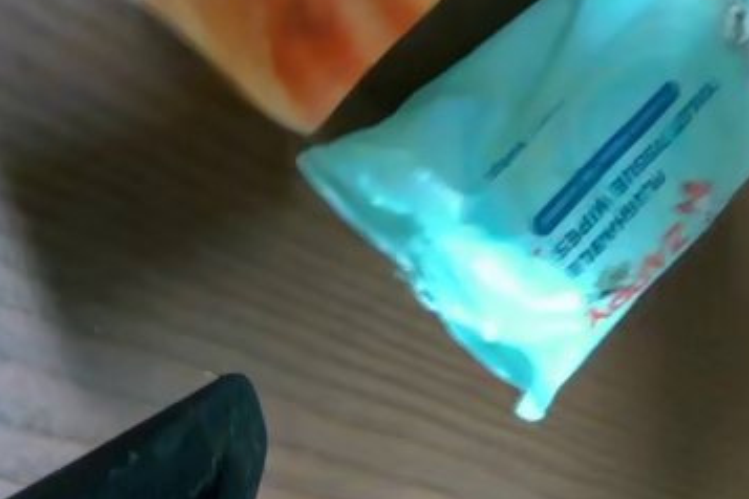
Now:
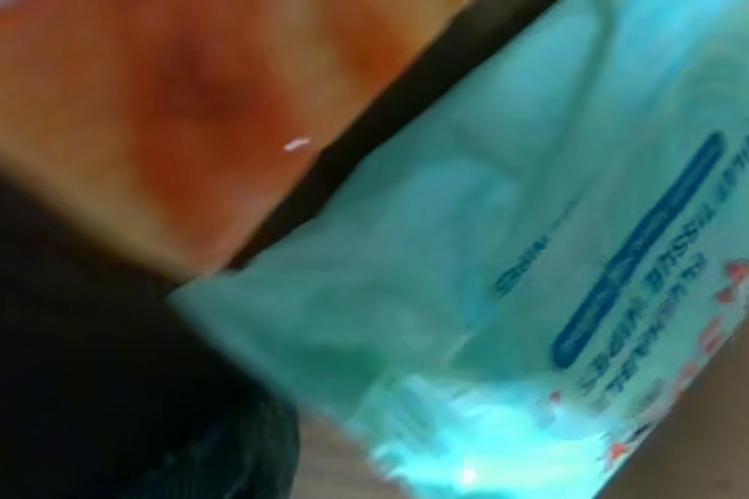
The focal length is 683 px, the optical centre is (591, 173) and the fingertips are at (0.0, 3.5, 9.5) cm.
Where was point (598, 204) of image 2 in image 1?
[568, 124]
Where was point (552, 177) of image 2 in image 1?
[532, 102]
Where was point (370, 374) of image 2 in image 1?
[412, 229]
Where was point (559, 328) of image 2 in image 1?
[539, 207]
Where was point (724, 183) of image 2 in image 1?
[680, 120]
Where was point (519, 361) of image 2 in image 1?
[508, 225]
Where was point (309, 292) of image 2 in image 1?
[370, 164]
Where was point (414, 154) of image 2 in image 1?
[439, 89]
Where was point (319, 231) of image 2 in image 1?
[382, 130]
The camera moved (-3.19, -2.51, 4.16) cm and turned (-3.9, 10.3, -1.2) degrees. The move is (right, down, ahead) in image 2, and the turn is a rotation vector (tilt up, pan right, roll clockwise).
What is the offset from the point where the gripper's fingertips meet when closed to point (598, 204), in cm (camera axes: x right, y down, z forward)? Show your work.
Match in image 1: (568, 124)
Lens distortion: small
With the camera's turn undone = (568, 124) rotated by (3.9, -10.3, 1.2) degrees = (444, 73)
Disparity in x = 444 - 598 = -154 px
Pixels from centre = 444 - 591 = -147 px
Depth = (focal length * move right - pixels from centre * move ahead) / disparity = (683 * (-3.19) - (-147) * 4.16) / (-154) = (-2178.77 - (-611.52)) / (-154) = -1567.25 / (-154) = 10.2 cm
Right of the camera = (x - centre x) * depth / focal length = (598 - 591) * 10.2 / 683 = 0.1 cm
Down from the camera = (y - centre y) * depth / focal length = (204 - 173) * 10.2 / 683 = 0.5 cm
Offset = (right, down, depth) - fingertips = (0.1, 0.5, 10.2) - (0.0, 3.5, 9.5) = (0.1, -3.0, 0.7) cm
Between the fingers? no
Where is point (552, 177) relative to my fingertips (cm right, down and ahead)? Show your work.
Match in image 1: (532, 102)
Lens distortion: small
With the camera's turn undone = (532, 102) rotated by (3.9, -10.3, 1.2) degrees = (406, 49)
Disparity in x = 406 - 552 = -146 px
Pixels from centre = 406 - 591 = -185 px
Depth = (focal length * move right - pixels from centre * move ahead) / disparity = (683 * (-3.19) - (-185) * 4.16) / (-146) = (-2178.77 - (-769.6)) / (-146) = -1409.17 / (-146) = 9.7 cm
Right of the camera = (x - centre x) * depth / focal length = (552 - 591) * 9.7 / 683 = -0.6 cm
Down from the camera = (y - centre y) * depth / focal length = (177 - 173) * 9.7 / 683 = 0.1 cm
Offset = (right, down, depth) - fingertips = (-0.6, 0.1, 9.7) - (0.0, 3.5, 9.5) = (-0.6, -3.4, 0.2) cm
Between the fingers? no
